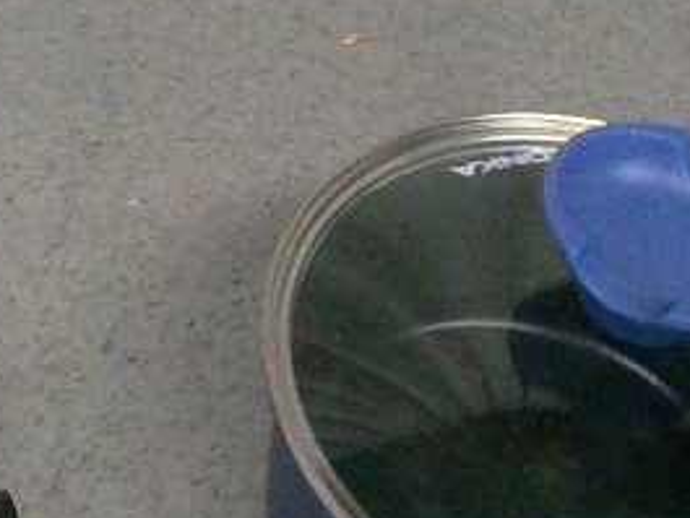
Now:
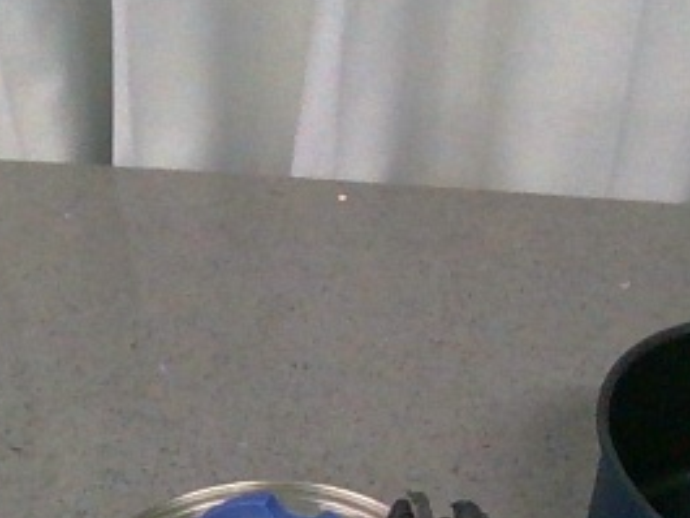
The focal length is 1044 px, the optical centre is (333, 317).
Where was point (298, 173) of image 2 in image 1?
out of view
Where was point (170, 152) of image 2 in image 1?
out of view
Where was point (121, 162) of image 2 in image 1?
out of view
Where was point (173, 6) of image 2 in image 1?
out of view
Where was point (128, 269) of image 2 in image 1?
out of view
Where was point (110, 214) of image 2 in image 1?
out of view
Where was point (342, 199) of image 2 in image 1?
out of view
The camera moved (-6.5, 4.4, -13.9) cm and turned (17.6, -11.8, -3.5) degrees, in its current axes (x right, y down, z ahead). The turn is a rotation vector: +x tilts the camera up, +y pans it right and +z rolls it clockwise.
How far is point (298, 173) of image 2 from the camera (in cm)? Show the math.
In image 1: out of view, so can't triangulate
Depth ≈ 74.4 cm
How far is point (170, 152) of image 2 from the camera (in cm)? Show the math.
In image 1: out of view, so can't triangulate
Depth ≈ 74.0 cm
